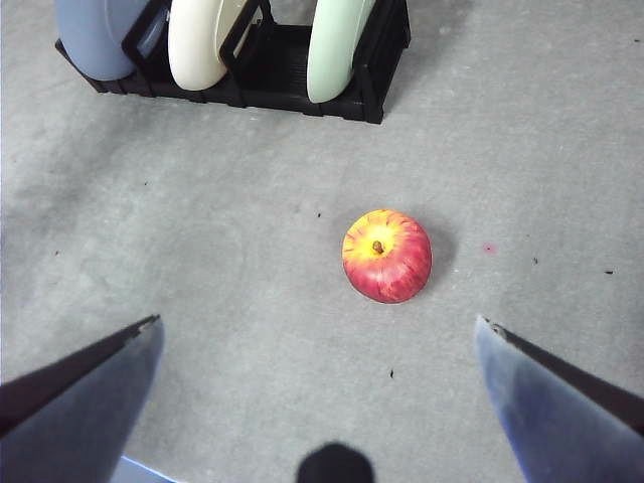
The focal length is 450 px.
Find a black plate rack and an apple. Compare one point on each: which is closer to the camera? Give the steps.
Black plate rack: at (267, 74), depth ≈ 53.5 cm
Apple: at (385, 246), depth ≈ 34.8 cm
Comparison: 34.8 < 53.5
Closer: apple
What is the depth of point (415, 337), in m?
0.370
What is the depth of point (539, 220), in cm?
38.5
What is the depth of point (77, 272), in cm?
48.4
